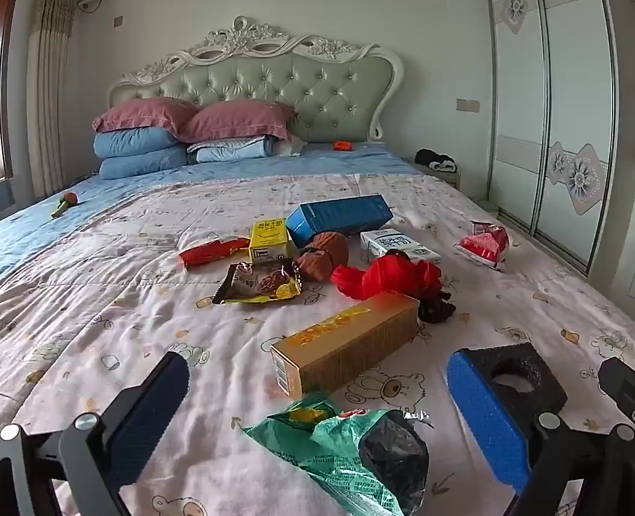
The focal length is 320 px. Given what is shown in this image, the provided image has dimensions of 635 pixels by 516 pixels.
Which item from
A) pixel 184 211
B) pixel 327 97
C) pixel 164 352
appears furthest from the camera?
pixel 327 97

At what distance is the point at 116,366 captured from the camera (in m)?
0.23

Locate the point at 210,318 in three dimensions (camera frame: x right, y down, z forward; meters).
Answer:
(-0.109, 0.062, 0.311)

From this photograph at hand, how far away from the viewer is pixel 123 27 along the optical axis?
5.494ft

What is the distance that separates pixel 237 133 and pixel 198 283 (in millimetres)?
1422

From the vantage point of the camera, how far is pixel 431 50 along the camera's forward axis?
6.005ft

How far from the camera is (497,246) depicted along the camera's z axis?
0.39 m

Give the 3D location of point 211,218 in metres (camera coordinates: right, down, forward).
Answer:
(-0.223, -0.084, 0.649)

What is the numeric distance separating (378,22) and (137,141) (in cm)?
174.4

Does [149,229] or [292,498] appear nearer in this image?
[292,498]

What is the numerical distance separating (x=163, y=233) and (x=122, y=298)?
24.8 cm

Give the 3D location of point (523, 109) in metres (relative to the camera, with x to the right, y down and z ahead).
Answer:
(1.338, -0.977, 1.616)

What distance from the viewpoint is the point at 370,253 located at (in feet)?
1.32

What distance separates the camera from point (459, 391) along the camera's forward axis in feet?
0.33

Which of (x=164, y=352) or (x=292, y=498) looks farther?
(x=164, y=352)

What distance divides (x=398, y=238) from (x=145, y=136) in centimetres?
166.2

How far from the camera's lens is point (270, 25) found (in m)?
1.76

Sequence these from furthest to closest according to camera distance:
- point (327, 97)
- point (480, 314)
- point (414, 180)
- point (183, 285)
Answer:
point (327, 97) → point (414, 180) → point (183, 285) → point (480, 314)

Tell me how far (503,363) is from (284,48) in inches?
86.64

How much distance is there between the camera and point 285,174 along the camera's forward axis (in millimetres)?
1140

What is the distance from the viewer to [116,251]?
0.49m

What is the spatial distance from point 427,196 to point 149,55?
7.466ft
